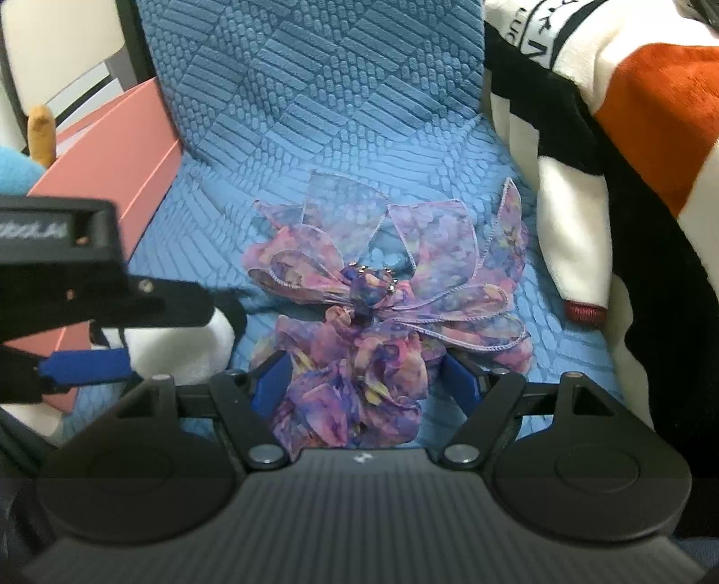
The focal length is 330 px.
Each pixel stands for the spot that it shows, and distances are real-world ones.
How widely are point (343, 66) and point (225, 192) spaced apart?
17.1 centimetres

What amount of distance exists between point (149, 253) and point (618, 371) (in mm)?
382

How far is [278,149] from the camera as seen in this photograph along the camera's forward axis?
1.044ft

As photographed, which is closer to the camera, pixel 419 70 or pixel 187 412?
pixel 187 412

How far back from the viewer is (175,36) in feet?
0.739

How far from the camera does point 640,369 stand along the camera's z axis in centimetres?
12.6

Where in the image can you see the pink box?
[112, 180]

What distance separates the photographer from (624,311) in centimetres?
14.3

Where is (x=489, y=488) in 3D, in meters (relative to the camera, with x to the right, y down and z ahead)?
(0.021, 0.035, 0.048)

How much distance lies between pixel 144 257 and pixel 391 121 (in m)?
0.277

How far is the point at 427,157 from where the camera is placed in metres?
0.290

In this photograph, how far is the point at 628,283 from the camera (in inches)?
5.55

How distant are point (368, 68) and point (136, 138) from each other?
9.63 inches

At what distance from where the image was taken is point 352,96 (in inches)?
11.38

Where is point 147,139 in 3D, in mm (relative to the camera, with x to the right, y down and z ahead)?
(-235, -158, 271)

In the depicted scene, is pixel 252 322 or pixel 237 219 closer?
pixel 252 322

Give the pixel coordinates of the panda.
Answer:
[188, 351]

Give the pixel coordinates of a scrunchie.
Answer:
[373,288]

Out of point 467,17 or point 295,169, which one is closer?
point 467,17

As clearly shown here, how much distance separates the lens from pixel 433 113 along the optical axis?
0.295 m
